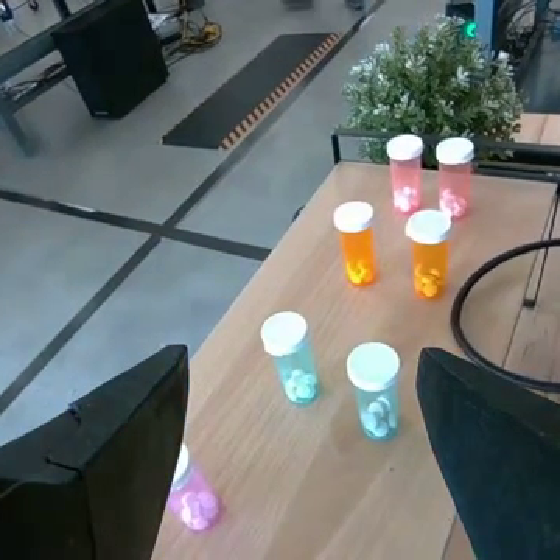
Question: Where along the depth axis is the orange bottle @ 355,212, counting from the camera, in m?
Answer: 0.345

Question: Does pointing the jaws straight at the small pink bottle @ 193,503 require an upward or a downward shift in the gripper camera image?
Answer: down

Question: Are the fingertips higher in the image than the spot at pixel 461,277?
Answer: No.

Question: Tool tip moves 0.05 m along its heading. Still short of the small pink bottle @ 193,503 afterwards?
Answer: Yes.

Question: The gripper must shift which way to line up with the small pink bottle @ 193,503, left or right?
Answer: left

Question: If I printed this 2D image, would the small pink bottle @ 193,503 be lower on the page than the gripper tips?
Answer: Yes.

